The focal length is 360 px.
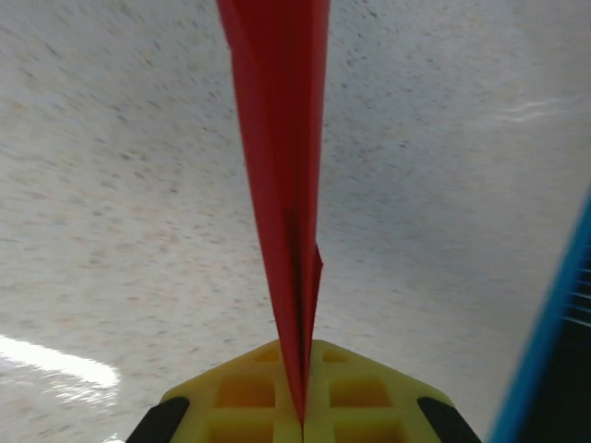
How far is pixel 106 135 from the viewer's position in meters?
0.197

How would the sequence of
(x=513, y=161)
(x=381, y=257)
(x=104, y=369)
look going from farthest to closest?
1. (x=513, y=161)
2. (x=381, y=257)
3. (x=104, y=369)

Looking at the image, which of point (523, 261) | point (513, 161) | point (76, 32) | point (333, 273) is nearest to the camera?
point (76, 32)

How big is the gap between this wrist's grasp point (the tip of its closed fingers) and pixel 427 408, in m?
0.040

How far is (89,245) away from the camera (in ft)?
0.652

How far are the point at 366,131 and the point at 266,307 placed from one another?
155 millimetres

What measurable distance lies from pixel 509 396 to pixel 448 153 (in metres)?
0.315

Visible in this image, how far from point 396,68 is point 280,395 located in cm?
28.9

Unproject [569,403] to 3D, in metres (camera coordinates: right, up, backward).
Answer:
(0.341, -0.224, -0.449)

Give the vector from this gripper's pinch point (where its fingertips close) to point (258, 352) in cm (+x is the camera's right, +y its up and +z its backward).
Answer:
(-1.0, 0.6, 1.1)

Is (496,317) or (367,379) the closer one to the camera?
(367,379)

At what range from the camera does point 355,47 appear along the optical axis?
0.269 m

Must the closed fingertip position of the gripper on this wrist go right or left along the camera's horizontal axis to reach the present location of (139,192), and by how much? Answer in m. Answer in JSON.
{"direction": "left", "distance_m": 0.092}

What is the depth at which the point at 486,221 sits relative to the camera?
372 mm

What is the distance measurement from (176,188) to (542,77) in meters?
0.411

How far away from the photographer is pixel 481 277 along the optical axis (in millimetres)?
379

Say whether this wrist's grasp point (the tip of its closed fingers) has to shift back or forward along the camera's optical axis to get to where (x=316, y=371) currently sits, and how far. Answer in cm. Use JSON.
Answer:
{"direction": "back", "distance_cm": 2.1}

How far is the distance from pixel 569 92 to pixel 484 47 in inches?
6.60

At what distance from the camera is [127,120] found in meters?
0.201

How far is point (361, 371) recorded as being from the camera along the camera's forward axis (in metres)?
0.071

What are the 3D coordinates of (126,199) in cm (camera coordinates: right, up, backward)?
(-9.7, 1.5, -20.5)

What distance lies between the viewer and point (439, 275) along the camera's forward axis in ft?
1.132

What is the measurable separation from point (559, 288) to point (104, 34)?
0.553 meters

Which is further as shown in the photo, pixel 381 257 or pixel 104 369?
pixel 381 257

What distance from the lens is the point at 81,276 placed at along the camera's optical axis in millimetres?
199

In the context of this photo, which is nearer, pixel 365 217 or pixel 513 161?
pixel 365 217

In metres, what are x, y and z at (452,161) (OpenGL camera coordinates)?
(0.145, 0.059, -0.336)
